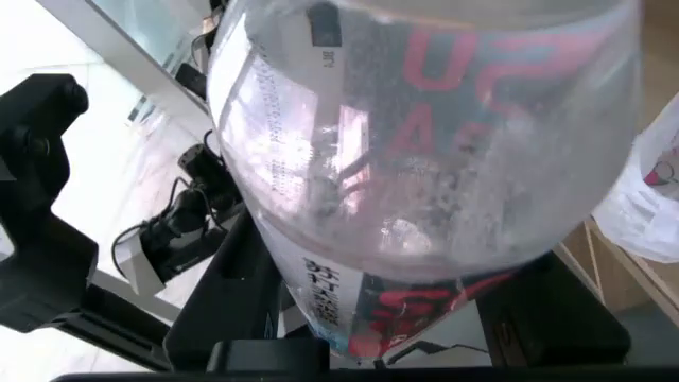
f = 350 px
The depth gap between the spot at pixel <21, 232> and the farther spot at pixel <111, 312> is 8.5 centimetres.
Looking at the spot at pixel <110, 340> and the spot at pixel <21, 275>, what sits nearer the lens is the spot at pixel <21, 275>.
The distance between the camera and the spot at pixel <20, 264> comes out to 26.1 centimetres.
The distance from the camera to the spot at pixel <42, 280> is 27.6 centimetres.
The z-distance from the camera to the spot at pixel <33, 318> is 29.3 centimetres.
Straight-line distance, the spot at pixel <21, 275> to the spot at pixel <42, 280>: 1.5 centimetres.
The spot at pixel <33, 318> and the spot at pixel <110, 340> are 7.5 centimetres apart.
